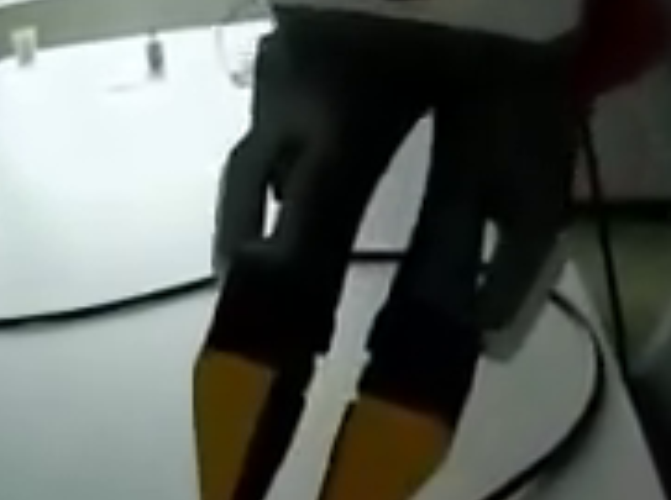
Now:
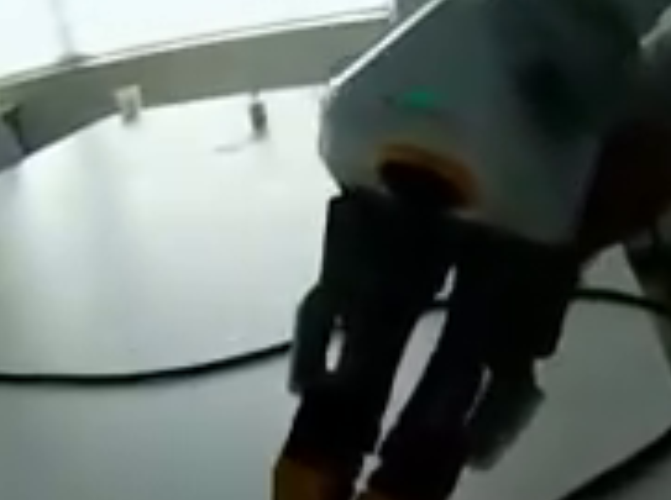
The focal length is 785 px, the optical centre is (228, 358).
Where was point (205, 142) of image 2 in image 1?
[100, 82]
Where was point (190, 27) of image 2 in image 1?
out of view
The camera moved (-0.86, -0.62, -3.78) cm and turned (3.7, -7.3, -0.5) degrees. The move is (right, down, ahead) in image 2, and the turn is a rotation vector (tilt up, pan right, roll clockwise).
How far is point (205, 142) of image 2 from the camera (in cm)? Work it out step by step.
Same point in image 1: (100, 82)
Lens distortion: too large to triangulate
Estimated depth ≈ 153.2 cm
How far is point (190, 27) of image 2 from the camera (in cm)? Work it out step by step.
Same point in image 1: out of view, so can't triangulate
Estimated depth ≈ 252.8 cm
